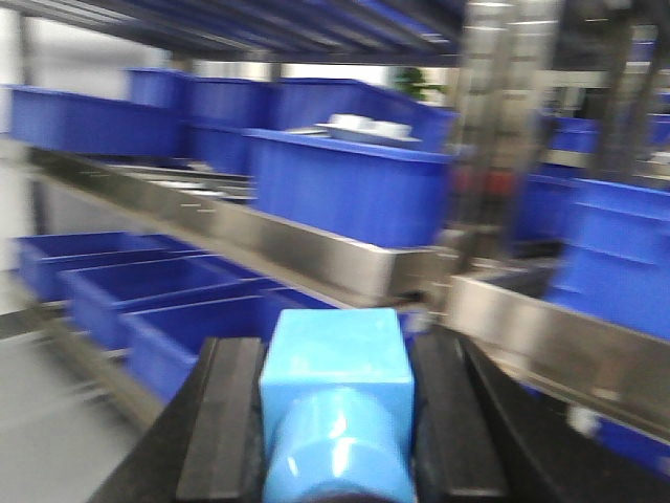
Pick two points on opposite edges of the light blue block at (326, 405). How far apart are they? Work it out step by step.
True size ≈ 2.9 cm
Opposite edges: (261, 406), (414, 405)
Size in pixels = sqrt((414 - 261)^2 + (406 - 405)^2) = 153 px
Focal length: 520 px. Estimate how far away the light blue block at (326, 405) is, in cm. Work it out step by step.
Distance from the camera = focal length * true size / size in pixels = 520 * 2.9 / 153 = 9.9 cm
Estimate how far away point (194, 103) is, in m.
1.820
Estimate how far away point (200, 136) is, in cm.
180.7
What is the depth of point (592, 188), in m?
0.553
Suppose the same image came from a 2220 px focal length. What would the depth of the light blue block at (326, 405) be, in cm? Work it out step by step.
Distance from the camera = focal length * true size / size in pixels = 2220 * 2.9 / 153 = 42.1 cm
